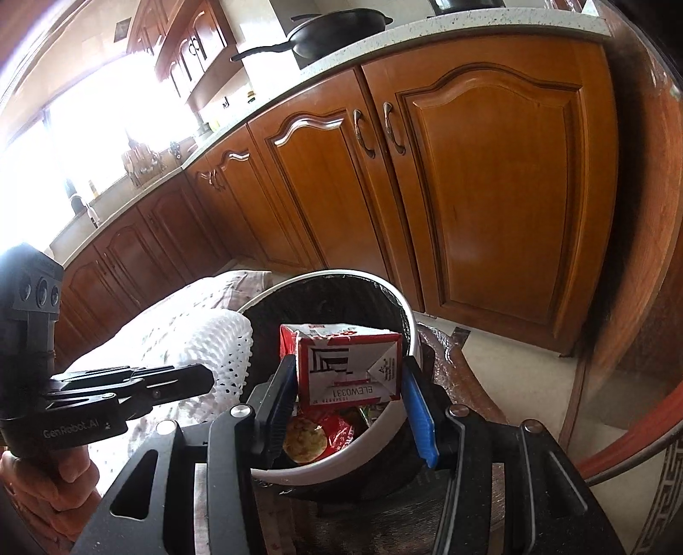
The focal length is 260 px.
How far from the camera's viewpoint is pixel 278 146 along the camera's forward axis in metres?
0.66

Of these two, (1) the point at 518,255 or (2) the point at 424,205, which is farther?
(2) the point at 424,205

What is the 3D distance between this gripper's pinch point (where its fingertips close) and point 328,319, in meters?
0.16

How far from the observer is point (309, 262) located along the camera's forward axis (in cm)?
101.5

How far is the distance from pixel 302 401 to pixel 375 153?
0.53m

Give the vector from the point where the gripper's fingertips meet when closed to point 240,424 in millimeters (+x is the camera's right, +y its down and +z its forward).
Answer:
(-35, 5, -58)

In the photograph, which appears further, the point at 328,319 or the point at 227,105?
the point at 227,105

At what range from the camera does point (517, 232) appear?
422 mm

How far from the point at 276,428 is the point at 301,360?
30 mm

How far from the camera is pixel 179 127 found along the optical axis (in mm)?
1526

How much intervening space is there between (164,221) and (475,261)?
1.58 m

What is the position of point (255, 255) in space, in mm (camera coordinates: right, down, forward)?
(-484, -199, 1327)

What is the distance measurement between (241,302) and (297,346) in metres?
0.29

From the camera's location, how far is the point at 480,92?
0.29 meters

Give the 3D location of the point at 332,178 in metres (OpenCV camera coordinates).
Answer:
(-0.037, -0.296, 0.633)

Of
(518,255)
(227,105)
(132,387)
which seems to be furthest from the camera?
(227,105)

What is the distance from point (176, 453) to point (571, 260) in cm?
58.4

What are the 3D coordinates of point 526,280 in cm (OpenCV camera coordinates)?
(38.7, -2.7, 47.1)

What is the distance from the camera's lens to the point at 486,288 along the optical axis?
566 millimetres

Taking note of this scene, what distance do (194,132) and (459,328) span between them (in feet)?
6.01

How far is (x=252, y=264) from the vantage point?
1.43 m

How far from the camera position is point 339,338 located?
4.14 inches

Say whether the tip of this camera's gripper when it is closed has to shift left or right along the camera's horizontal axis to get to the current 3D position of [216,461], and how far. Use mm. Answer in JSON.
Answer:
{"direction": "left", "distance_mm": 37}

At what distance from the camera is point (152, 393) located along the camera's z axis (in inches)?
4.16

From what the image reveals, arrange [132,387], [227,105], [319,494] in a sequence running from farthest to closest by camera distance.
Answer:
[227,105] → [319,494] → [132,387]

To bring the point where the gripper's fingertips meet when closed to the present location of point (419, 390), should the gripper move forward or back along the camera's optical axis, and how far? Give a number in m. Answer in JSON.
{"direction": "back", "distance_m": 0.036}
